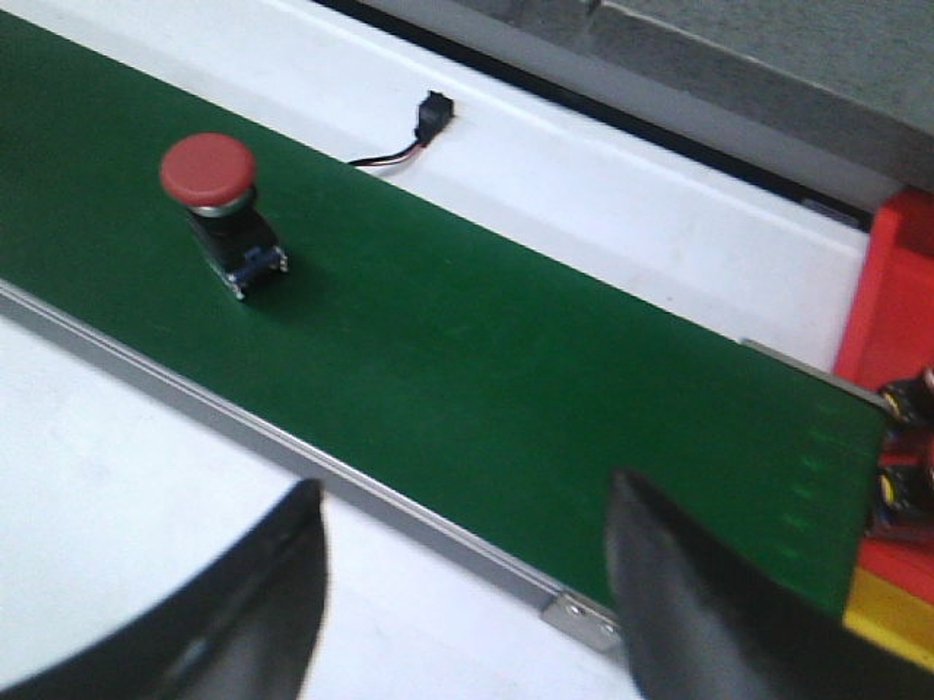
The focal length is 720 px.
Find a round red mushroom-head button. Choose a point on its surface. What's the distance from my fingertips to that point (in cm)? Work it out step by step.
Where the fingertips would meet: at (480, 530), depth ≈ 11.7 cm
Round red mushroom-head button: at (209, 168), depth ≈ 30.6 cm
Ahead = object depth − fingertip depth = 30.6 − 11.7 = 18.9 cm
Right of the fingertips ≈ -11.0 cm
Down from the fingertips ≈ -10.2 cm
Distance = √(ahead² + right² + down²) = √(18.9² + (-11.0)² + (-10.2)²) = 24.1 cm
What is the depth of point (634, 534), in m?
0.10
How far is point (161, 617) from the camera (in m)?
0.07
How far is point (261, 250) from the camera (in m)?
0.34
